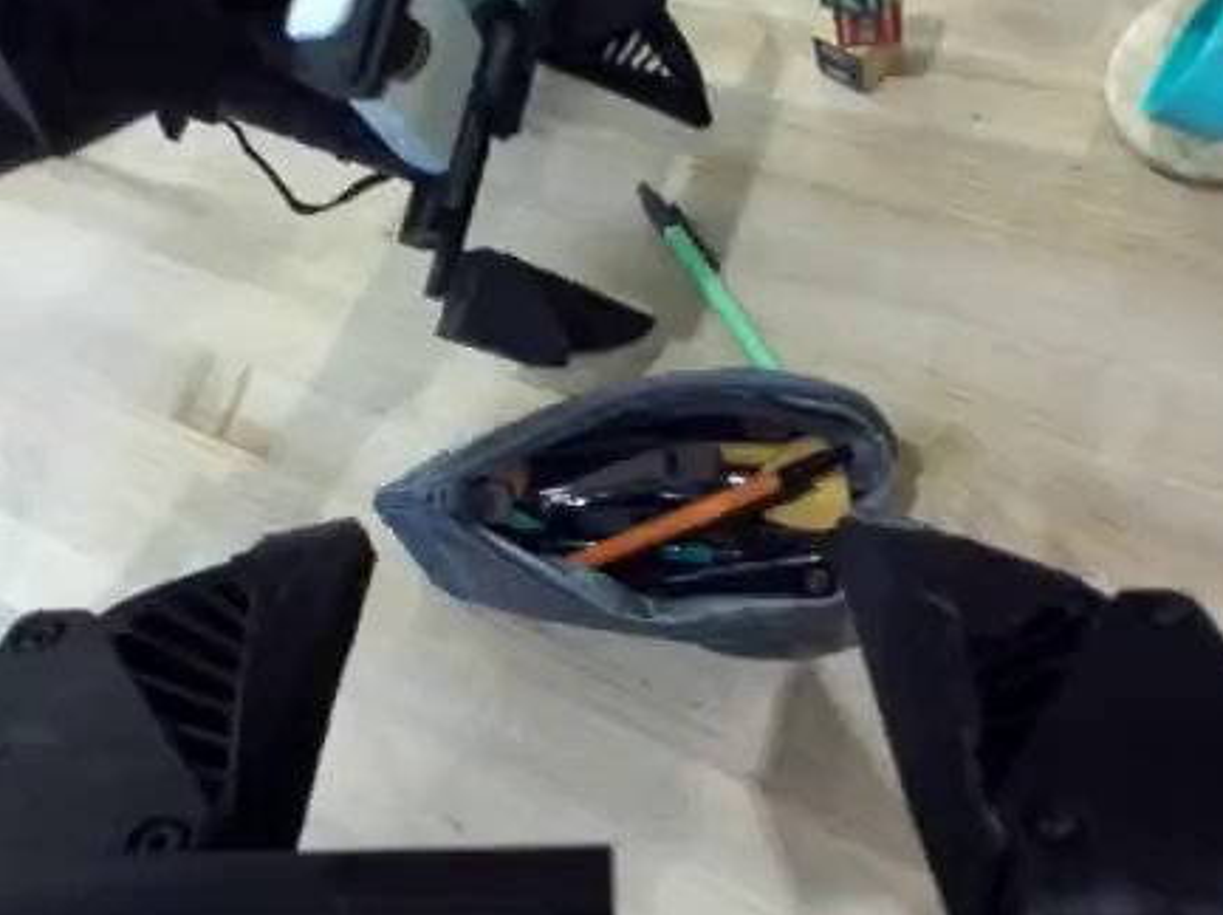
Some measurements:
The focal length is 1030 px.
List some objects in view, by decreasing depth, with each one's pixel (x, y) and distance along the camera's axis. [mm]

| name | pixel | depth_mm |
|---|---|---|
| green pen | [673, 227] | 521 |
| orange pen | [761, 489] | 437 |
| gray pencil pouch | [430, 509] | 428 |

